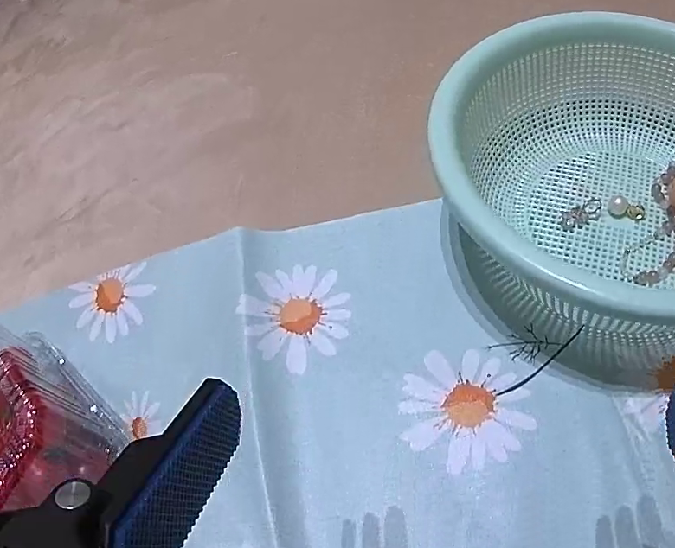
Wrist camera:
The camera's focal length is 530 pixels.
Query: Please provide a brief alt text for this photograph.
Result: Jewellery in a basket on floral cloth
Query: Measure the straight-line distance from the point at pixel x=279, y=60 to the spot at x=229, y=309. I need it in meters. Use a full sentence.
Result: The distance separating the point at pixel x=279, y=60 and the spot at x=229, y=309 is roughly 0.260m.
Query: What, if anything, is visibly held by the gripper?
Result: Nothing visible
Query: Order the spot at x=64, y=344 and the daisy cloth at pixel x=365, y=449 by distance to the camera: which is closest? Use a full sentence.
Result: Out of the spot at x=64, y=344 and the daisy cloth at pixel x=365, y=449, closest to the camera is the daisy cloth at pixel x=365, y=449.
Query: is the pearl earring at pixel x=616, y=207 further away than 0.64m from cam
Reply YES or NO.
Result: NO
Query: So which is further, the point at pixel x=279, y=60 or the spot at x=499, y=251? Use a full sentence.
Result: In terms of distance to the camera, between the point at pixel x=279, y=60 and the spot at x=499, y=251 the larger belongs to the point at pixel x=279, y=60.
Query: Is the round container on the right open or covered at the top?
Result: Open
